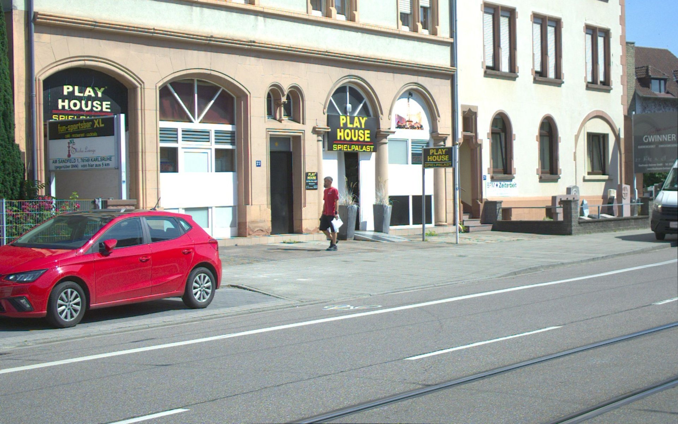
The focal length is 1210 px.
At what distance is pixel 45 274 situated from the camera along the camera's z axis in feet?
50.2

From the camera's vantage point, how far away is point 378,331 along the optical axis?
47.7ft

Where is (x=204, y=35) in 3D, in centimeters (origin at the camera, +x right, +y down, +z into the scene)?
(-304, -393, 2787)

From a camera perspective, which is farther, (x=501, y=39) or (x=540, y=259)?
(x=501, y=39)

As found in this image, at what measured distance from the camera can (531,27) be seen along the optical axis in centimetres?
3985

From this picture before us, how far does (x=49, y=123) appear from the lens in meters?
24.4

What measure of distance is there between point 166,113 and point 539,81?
17.0m

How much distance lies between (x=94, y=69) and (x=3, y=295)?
1096 centimetres

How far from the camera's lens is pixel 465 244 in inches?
1236

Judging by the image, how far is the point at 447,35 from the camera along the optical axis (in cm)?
3580

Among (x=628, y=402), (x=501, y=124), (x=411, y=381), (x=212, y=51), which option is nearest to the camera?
(x=628, y=402)

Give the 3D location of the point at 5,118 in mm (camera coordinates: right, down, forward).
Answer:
(-6327, -1689, 23091)

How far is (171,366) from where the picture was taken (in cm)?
1193

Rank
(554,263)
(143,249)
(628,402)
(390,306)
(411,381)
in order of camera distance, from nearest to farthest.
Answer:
(628,402) < (411,381) < (143,249) < (390,306) < (554,263)

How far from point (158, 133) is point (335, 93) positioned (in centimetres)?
636

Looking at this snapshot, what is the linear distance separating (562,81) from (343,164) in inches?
481

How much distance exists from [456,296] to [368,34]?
47.3ft

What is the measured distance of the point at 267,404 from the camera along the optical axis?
30.2ft

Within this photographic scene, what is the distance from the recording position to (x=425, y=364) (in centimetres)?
1113

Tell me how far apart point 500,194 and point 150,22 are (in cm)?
1530

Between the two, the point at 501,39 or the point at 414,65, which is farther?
the point at 501,39

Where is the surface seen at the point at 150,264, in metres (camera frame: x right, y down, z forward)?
(-2.54, 0.78, 16.58)

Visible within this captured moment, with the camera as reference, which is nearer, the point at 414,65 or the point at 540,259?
the point at 540,259
